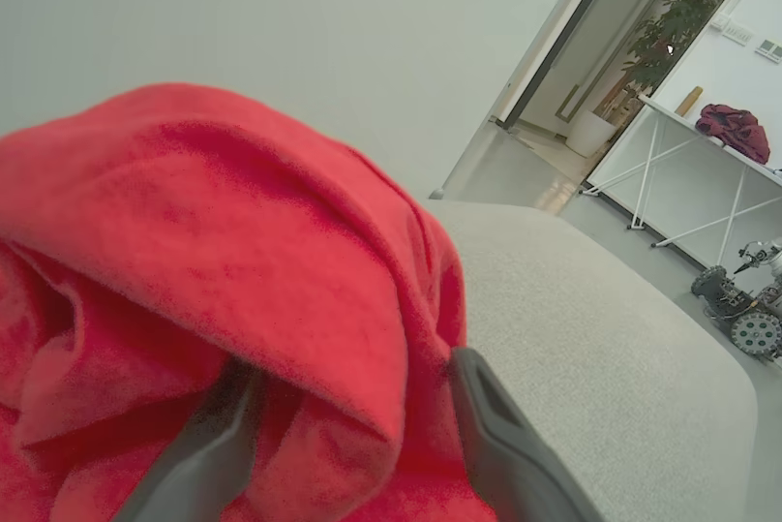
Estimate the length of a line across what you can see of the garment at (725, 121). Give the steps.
Actual size ≈ 44.0 cm
Opposite edges: (702, 109), (768, 145)
Size in pixels = √((768 - 702)² + (145 - 109)²) = 75 px
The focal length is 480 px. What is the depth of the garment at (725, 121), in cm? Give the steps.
Distance = focal length × actual size / size in pixels = 480 × 44.0 / 75 = 281.6 cm
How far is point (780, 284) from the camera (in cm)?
249.4
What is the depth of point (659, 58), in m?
3.727
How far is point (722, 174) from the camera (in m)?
3.058
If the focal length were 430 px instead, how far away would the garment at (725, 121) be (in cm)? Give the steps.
Distance = focal length × actual size / size in pixels = 430 × 44.0 / 75 = 252.3 cm
